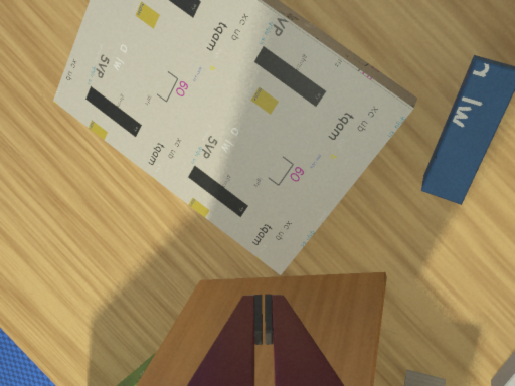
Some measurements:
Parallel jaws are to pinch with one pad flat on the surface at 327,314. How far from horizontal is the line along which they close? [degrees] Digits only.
11
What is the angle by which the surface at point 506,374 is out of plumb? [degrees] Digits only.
1
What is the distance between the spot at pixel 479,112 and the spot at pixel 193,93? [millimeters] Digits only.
157
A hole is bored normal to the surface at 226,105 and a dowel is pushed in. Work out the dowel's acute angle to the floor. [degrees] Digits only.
90
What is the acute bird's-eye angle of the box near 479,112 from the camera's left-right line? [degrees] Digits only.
76
